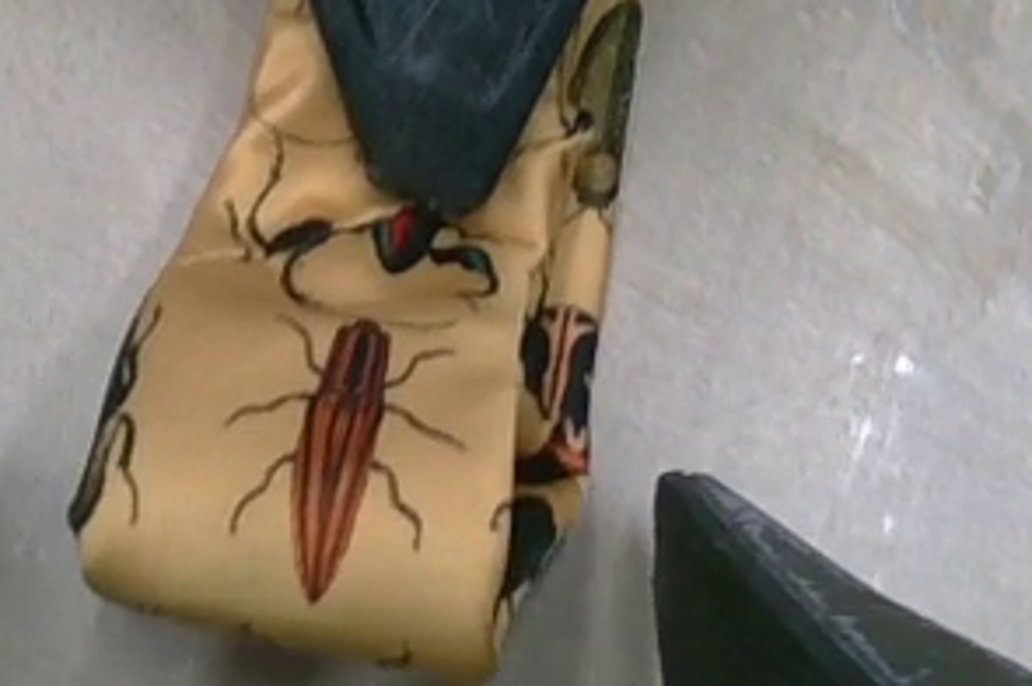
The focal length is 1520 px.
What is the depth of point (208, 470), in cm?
12.6
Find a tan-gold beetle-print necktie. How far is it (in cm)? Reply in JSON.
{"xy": [330, 481], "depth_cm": 12.4}
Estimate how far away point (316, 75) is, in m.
0.15
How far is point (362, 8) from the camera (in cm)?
13.9
